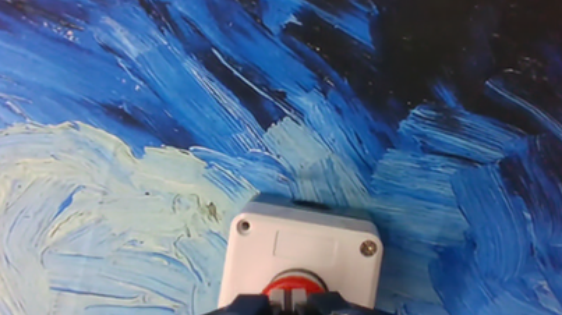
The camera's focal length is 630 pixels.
Q1. If you measured straight from the point at <151, 232> to the point at <474, 49> with a ruler, what would you get? I need it in cm. Leave out the unit.
A1. 20.6

Q2. Looking at this photo, what's the depth of the point at <14, 109>? I need it in cm. Leave out the unit.
A2. 36.0

Q3. Give the depth of the point at <193, 67> relative to the camera. I need it in cm. Leave out the unit.
A3. 35.0

Q4. depth of the point at <151, 232>
I need it in cm. Leave out the unit.
A4. 36.1

Q5. The point at <474, 49> closer than 52 cm to the lens? Yes or no?
A5. Yes.

Q6. Find the distance between the point at <467, 282> and the camera. I need it in cm. Leave out the unit.
A6. 35.0

Q7. Less than 10 cm between the lens and the point at <283, 3>? Yes or no?
A7. No.

Q8. Please tell me the depth of the point at <195, 240> as seen from the camera. I need it in cm. Leave out the unit.
A8. 35.9

